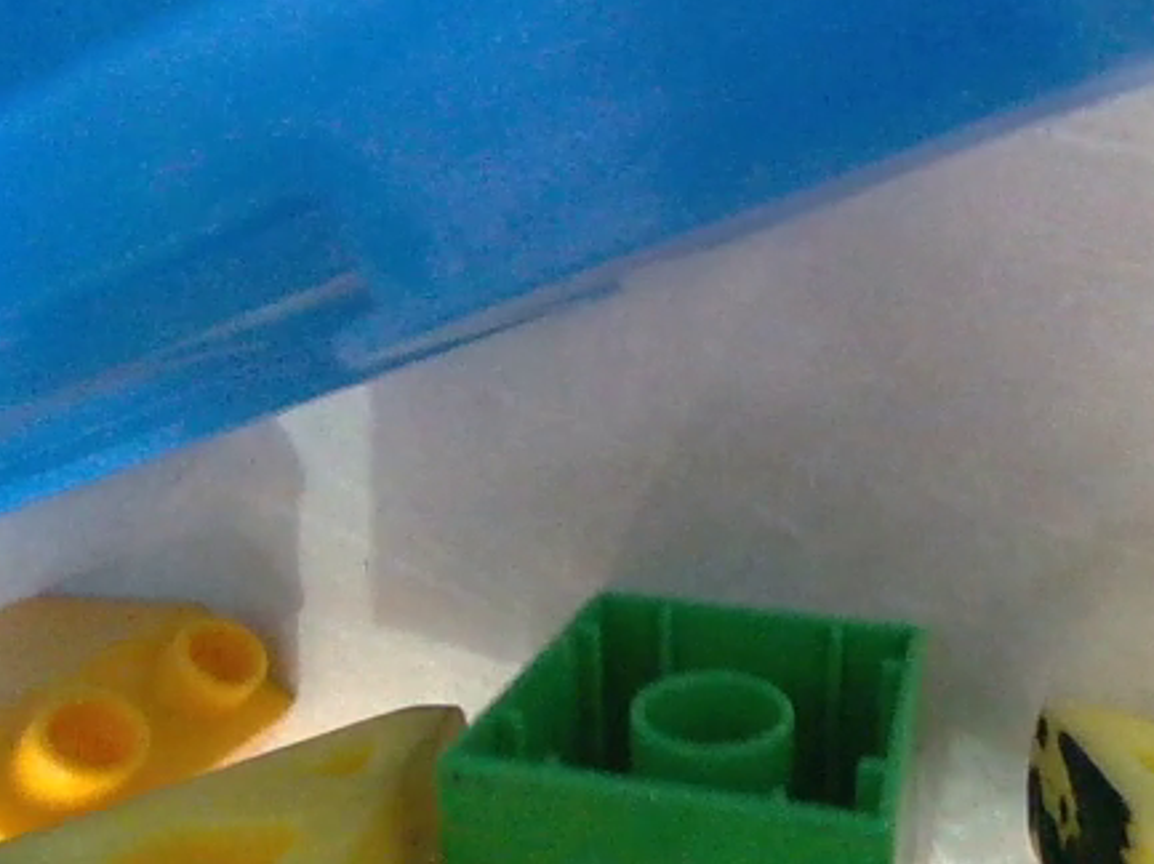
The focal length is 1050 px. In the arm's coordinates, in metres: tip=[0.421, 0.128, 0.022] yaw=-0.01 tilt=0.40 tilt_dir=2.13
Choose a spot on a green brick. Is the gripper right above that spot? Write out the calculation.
Green brick: at (672, 804)
Spot straight below the gripper: (750, 761)
Error right in the image ≈ 0.000 m
Error up in the image ≈ 0.009 m, ignoring height (the point only appears below the landing spot because of the viewpoint)
Image right, in the arm's axes = (cos(yaw), sin(yaw)) = (cos(-0.01), sin(-0.01)) = (1.000, -0.010)
Image up, in the arm's axes = (-sin(yaw), cos(yaw)) = (0.010, 1.000)
Move = error right * image right + error up * image up = 0.000 * (1.000, -0.010) + 0.009 * (0.010, 1.000) = (0.000, 0.009) m
Target = tip + move = (0.421, 0.128) + (0.000, 0.009) = (0.421, 0.137) m
Length of the move = sqrt(0.000^2 + 0.009^2) = 0.009 m
Lined up (within 0.02 m)? 0.009 < 0.02, so yes
